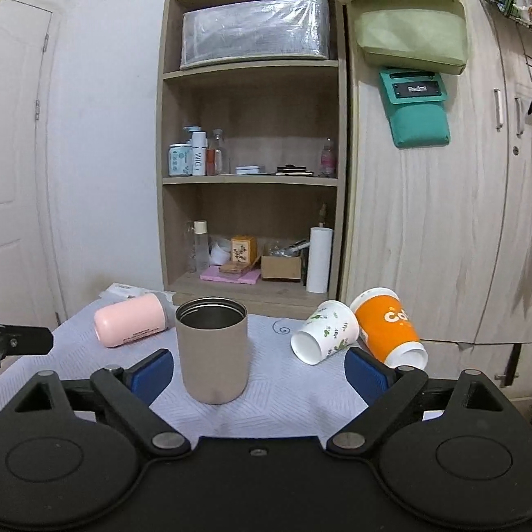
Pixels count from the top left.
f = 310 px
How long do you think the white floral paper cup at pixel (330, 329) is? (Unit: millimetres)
98mm
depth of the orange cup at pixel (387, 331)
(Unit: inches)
14.7in
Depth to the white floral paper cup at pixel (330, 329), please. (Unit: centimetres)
39.0cm
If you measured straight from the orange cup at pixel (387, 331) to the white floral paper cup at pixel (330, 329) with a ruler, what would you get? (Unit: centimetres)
7.7cm
